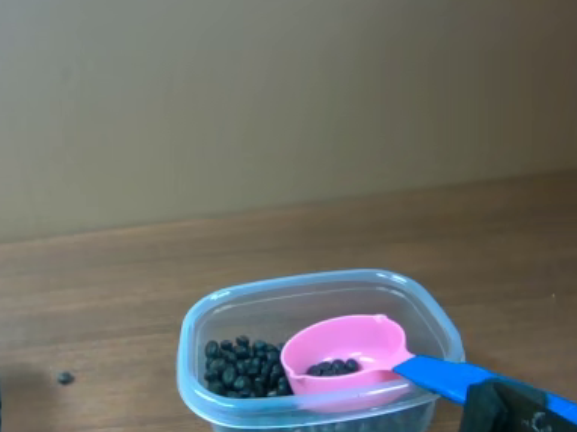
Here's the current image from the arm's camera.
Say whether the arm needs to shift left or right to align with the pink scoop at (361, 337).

right

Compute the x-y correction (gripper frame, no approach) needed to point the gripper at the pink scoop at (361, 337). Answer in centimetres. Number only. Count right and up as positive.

(7.9, -12.8)

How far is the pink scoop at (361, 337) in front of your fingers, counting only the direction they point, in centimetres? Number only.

18.8

